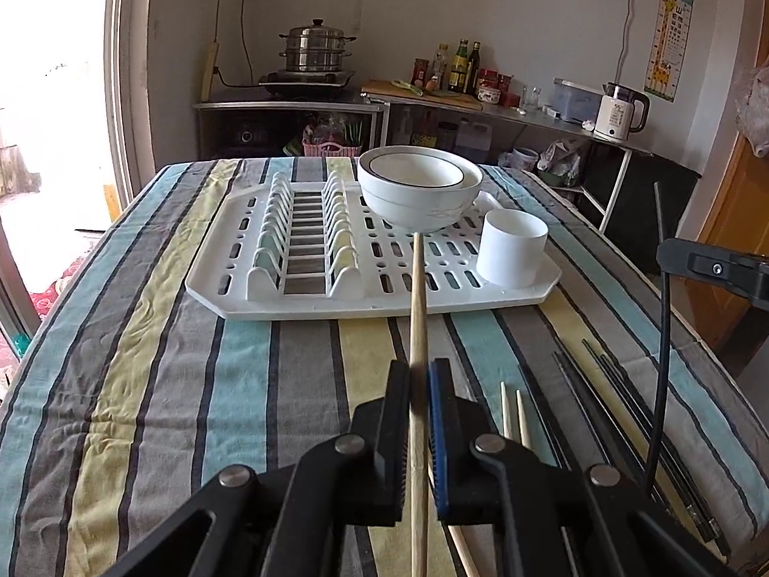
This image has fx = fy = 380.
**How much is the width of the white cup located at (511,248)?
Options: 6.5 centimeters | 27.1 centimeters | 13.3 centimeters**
6.5 centimeters

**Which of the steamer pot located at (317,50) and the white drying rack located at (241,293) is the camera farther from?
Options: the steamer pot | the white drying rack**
the steamer pot

